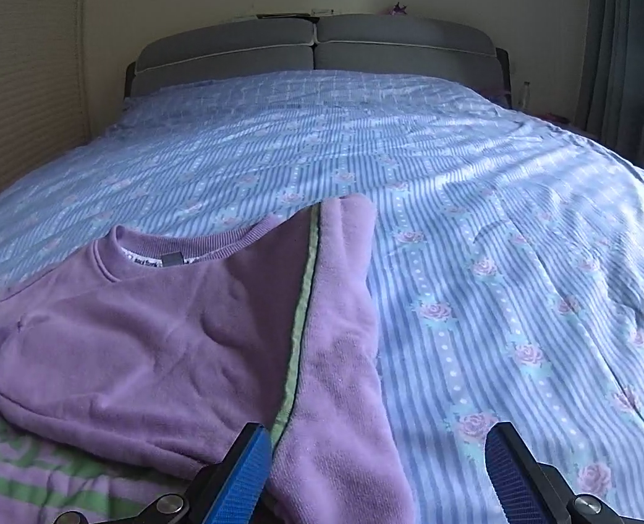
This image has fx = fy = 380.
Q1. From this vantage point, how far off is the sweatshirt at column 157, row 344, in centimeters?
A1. 19.7 centimeters

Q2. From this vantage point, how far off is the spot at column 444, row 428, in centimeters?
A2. 15.5 centimeters

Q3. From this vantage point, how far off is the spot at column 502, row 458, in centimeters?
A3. 8.3 centimeters

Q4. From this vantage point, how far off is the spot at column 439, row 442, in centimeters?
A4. 14.9 centimeters

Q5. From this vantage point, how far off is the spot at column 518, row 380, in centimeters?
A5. 17.7 centimeters

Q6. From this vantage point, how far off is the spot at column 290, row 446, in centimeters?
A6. 13.1 centimeters

